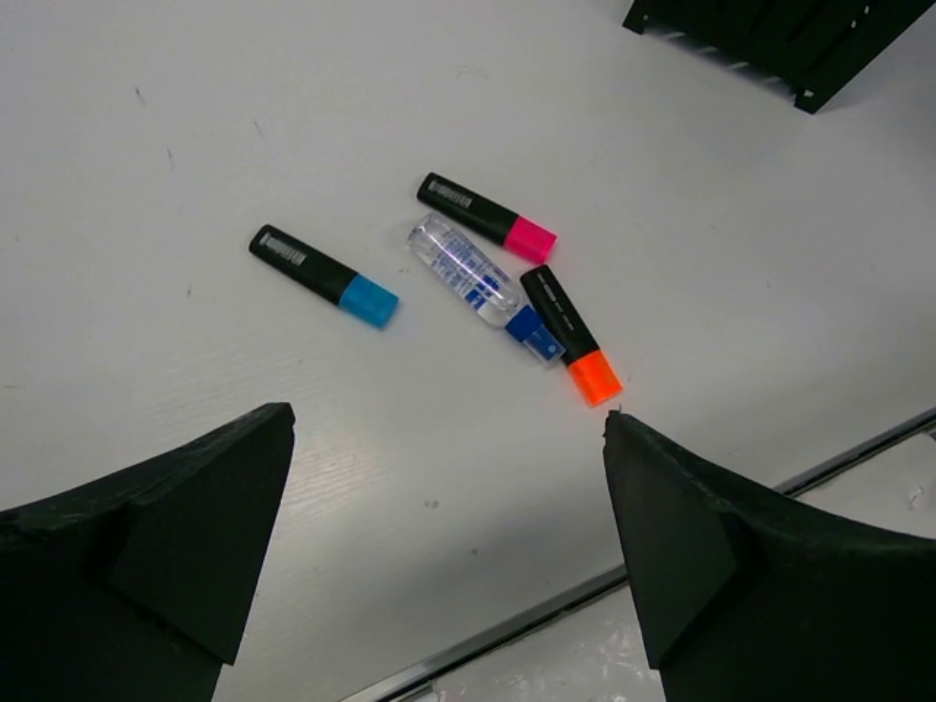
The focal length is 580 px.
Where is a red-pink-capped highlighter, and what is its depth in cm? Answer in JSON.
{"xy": [462, 205], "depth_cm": 40.9}
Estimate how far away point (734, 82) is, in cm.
49.6
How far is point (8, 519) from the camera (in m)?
0.07
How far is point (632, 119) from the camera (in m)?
0.47
